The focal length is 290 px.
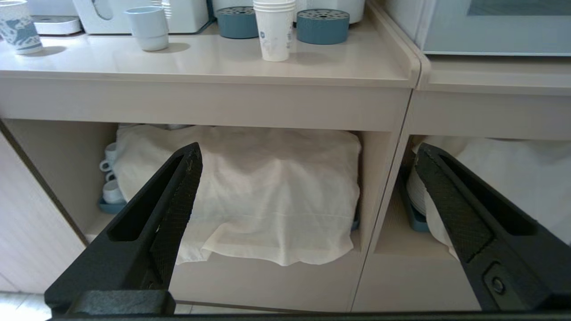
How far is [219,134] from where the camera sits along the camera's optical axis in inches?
33.60

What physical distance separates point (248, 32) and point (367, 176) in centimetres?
45.5

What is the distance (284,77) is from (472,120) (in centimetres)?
34.1

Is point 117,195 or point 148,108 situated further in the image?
point 117,195

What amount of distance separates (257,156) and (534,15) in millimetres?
624

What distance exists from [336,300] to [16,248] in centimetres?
102.3

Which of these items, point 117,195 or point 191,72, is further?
point 117,195

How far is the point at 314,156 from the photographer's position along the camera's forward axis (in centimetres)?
78.3

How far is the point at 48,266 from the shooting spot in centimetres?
95.1

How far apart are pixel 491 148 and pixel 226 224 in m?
0.698

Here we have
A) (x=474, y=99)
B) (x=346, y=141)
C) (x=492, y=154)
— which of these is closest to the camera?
(x=474, y=99)

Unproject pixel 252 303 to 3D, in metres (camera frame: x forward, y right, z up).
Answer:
(1.011, -0.115, -0.495)

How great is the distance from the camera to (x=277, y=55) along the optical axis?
1.773ft

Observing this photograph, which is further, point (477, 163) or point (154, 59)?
point (477, 163)

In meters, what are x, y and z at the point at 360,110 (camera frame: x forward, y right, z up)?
(0.522, 0.135, 0.094)

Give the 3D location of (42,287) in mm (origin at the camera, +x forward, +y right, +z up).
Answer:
(1052, -890, -458)

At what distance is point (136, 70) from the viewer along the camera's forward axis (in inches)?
20.62

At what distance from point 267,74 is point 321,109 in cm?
11.4

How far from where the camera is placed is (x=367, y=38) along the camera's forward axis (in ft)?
2.169

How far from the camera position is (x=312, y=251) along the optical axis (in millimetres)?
791

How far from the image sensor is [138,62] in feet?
1.833

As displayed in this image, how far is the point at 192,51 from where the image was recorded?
605 millimetres

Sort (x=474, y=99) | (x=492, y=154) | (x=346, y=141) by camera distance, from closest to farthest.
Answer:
1. (x=474, y=99)
2. (x=492, y=154)
3. (x=346, y=141)
